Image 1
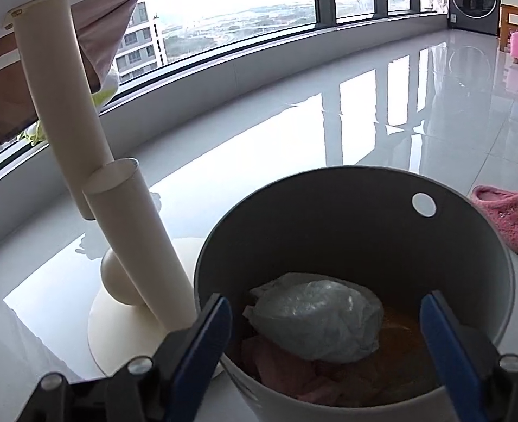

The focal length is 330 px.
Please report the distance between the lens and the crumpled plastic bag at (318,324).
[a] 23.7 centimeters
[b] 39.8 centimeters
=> a
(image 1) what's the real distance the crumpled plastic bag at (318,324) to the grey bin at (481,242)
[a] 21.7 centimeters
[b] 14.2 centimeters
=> b
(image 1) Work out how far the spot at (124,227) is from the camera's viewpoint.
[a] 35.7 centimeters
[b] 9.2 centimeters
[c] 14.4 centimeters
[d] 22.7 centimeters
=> a
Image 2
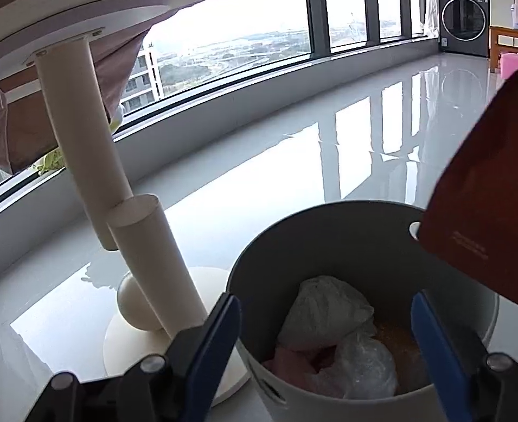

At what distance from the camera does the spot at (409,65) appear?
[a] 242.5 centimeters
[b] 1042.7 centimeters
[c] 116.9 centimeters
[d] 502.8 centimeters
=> a
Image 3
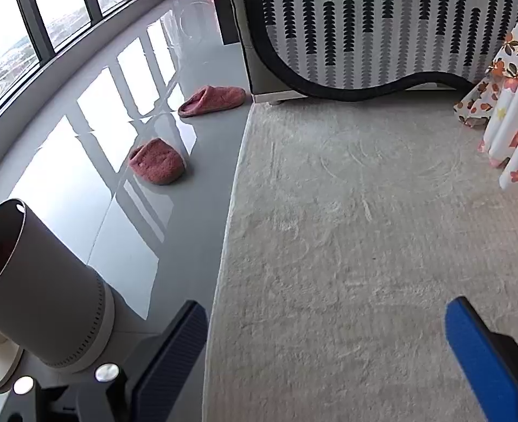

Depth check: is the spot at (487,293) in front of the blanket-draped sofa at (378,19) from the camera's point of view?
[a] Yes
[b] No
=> a
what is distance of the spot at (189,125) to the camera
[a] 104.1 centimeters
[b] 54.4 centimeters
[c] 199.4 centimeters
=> a
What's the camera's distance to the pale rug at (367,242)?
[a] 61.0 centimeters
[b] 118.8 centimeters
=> a
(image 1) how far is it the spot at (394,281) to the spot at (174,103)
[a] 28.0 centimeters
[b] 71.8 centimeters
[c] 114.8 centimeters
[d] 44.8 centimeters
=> c
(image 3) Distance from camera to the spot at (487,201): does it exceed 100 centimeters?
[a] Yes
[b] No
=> b
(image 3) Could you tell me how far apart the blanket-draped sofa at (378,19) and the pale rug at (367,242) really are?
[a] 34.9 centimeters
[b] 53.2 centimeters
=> b
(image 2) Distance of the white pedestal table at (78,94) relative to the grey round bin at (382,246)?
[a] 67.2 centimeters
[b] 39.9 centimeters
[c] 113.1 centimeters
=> b
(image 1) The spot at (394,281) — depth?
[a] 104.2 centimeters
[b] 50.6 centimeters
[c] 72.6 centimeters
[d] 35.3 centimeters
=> d
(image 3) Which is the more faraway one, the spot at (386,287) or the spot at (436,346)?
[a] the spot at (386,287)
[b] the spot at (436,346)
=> a
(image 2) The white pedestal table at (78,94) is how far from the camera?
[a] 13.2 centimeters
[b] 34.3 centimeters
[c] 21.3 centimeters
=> b
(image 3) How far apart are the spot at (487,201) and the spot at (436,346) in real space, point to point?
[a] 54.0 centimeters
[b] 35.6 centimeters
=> b
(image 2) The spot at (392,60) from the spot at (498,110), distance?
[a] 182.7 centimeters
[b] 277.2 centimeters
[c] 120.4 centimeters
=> b
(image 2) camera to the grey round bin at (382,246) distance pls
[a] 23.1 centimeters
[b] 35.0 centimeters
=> b
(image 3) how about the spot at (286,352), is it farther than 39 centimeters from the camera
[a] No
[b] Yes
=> b
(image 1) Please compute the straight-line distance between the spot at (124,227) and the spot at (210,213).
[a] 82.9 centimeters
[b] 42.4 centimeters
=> b
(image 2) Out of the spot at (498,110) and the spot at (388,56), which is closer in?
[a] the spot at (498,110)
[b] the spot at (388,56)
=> a
